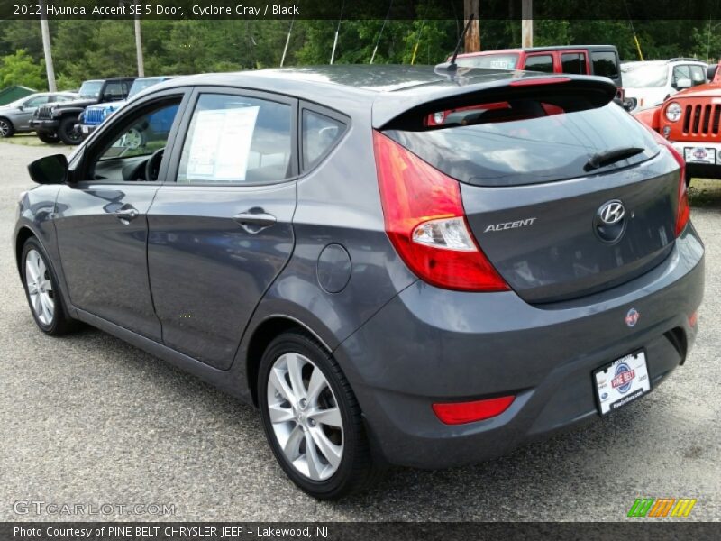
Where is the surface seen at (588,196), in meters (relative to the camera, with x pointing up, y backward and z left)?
(0.26, -2.67, -0.79)

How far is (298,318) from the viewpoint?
9.15 ft

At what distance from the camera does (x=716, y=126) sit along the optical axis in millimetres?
7879

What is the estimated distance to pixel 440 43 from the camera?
3256cm

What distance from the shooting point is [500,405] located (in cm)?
254

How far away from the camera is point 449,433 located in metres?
2.55

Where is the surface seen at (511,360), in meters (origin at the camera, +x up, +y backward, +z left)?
(-0.29, -2.49, -0.49)

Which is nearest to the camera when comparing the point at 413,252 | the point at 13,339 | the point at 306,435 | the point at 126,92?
the point at 413,252

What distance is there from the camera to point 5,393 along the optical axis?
4.18 meters

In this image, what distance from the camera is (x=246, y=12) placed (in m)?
67.1

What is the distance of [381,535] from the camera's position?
9.06 ft

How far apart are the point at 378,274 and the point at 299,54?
4511cm

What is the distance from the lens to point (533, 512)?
2.85 metres

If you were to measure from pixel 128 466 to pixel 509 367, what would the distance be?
179cm

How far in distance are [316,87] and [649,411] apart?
7.03 ft

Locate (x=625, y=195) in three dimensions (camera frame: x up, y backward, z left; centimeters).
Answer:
(27, -279, -96)

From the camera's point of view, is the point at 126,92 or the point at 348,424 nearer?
the point at 348,424

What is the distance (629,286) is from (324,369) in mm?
1145

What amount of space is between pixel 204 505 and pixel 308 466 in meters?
0.44

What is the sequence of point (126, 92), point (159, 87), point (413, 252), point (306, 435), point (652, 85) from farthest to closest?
point (126, 92)
point (652, 85)
point (159, 87)
point (306, 435)
point (413, 252)

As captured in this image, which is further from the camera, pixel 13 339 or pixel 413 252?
pixel 13 339

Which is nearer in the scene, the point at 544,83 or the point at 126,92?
the point at 544,83

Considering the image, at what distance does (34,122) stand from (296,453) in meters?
23.6
